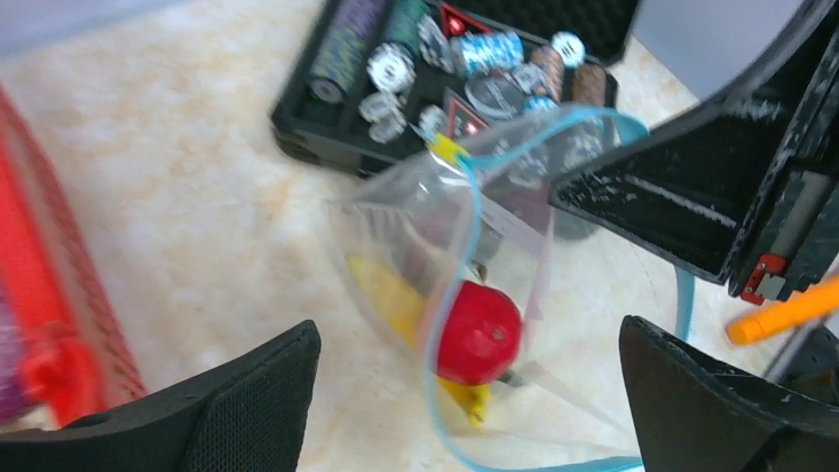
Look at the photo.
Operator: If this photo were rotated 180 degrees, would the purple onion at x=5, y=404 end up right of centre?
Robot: yes
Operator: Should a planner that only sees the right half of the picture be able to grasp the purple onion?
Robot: no
